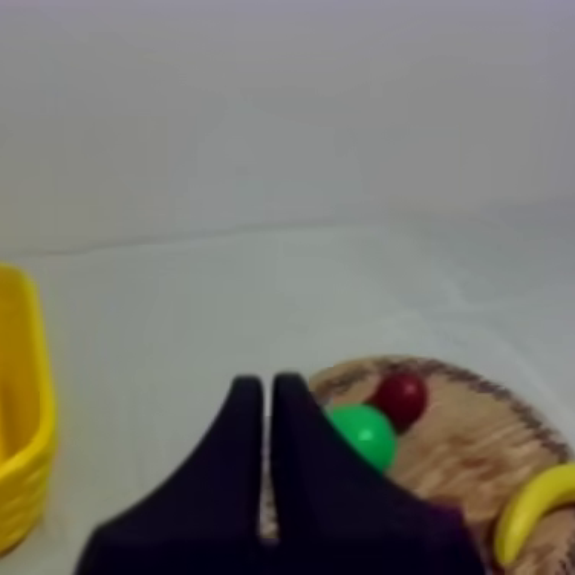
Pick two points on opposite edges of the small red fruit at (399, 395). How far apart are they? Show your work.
Actual size ~ 4.9 cm
Edges: (383, 379), (420, 416)
Apparent size = sqrt((420 - 383)**2 + (416 - 379)**2) = 52 px
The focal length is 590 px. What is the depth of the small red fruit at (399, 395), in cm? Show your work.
Depth = focal length * actual size / apparent size = 590 * 4.9 / 52 = 55.6 cm
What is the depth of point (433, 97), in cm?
77.9
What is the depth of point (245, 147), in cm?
71.8
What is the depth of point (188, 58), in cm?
62.0
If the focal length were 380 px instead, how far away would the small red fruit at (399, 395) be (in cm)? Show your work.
Depth = focal length * actual size / apparent size = 380 * 4.9 / 52 = 35.8 cm
